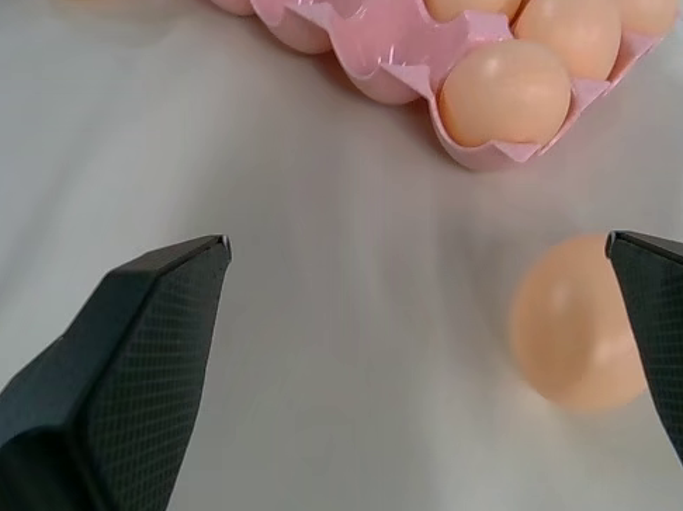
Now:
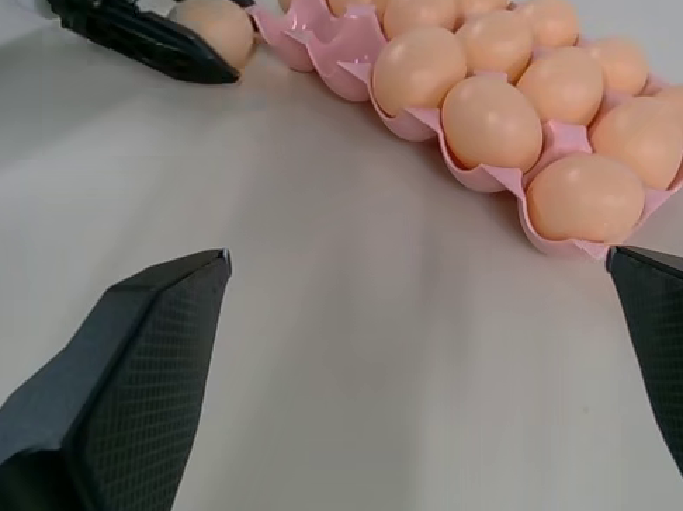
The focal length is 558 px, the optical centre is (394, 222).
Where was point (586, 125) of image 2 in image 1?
[509, 16]
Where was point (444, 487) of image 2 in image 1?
[347, 450]
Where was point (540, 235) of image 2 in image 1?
[456, 143]
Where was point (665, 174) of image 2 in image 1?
[601, 64]
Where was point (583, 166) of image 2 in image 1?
[502, 55]
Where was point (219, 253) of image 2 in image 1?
on the gripper
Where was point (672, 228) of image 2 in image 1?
[615, 131]
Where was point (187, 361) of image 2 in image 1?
on the gripper
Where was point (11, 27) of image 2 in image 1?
out of view
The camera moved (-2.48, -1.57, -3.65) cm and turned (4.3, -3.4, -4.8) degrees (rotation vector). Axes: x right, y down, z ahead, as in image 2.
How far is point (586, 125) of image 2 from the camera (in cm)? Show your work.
In image 1: (509, 16)
Lens distortion: small
Without the rotation = (509, 16) rotated by (-4.3, 3.4, 4.8) degrees = (556, 71)
Disparity in y = 71 - 125 = -54 px
Pixels from centre = 71 - 222 = -151 px
Depth = (focal length * move down - pixels from centre * move ahead) / disparity = (558 * (-1.57) - (-151) * (-3.65)) / (-54) = (-876.06 - 551.15) / (-54) = -1427.21 / (-54) = 26.4 cm
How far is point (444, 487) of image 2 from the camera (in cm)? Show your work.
In image 1: (347, 450)
Lens distortion: small
Without the rotation = (347, 450) rotated by (-4.3, 3.4, 4.8) degrees = (358, 496)
Disparity in x = 358 - 444 = -86 px
Pixels from centre = 358 - 394 = -36 px
Depth = (focal length * move right - pixels from centre * move ahead) / disparity = (558 * (-2.48) - (-36) * (-3.65)) / (-86) = (-1383.84 - 131.4) / (-86) = -1515.24 / (-86) = 17.6 cm
